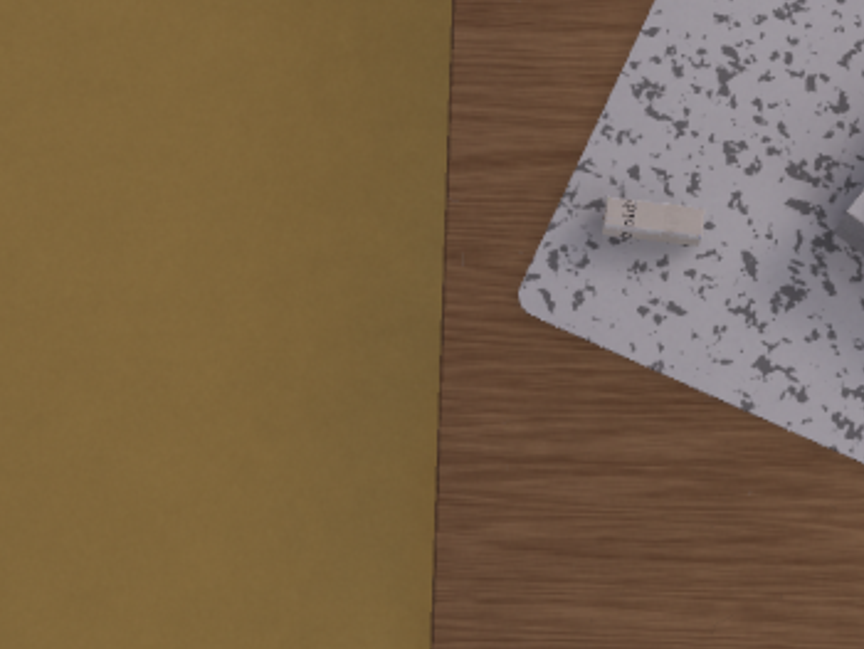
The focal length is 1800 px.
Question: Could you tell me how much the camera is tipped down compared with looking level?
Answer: about 77 degrees

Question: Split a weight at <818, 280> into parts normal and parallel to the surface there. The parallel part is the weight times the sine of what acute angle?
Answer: about 0 degrees

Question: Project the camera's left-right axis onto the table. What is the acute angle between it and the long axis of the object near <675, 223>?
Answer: about 8 degrees

